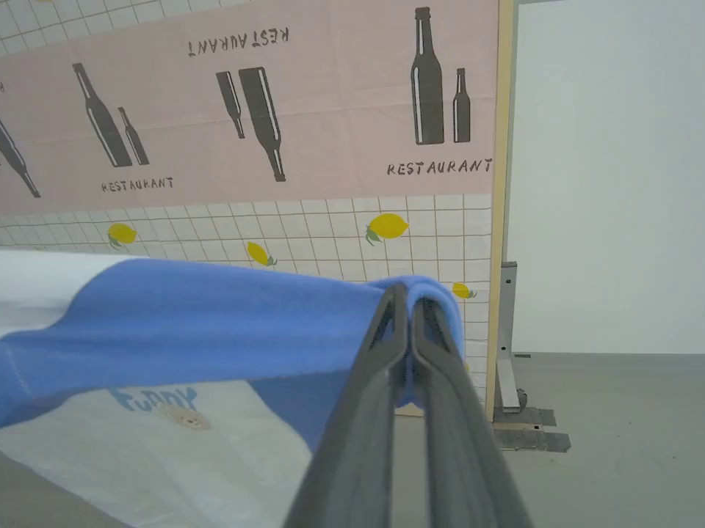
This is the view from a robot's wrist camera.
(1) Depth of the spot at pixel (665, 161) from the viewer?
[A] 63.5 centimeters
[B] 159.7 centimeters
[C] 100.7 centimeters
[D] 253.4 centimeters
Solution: A
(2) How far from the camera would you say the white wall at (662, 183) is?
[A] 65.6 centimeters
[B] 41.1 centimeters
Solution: A
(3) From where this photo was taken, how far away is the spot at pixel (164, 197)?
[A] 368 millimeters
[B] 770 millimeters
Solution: B
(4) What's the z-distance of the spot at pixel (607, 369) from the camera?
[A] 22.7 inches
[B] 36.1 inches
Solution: B
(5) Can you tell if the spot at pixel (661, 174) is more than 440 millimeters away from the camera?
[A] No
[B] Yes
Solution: B
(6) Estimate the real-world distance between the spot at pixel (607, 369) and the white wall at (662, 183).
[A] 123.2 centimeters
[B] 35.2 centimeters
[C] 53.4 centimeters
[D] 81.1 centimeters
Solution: C
